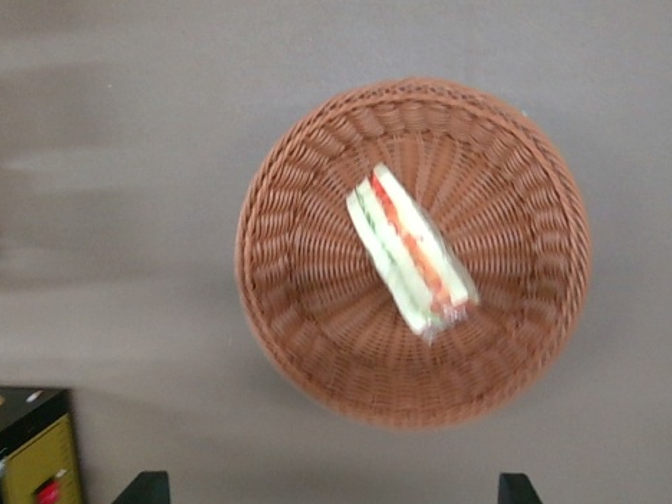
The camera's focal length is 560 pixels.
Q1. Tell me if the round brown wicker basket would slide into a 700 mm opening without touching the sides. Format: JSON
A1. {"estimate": true}

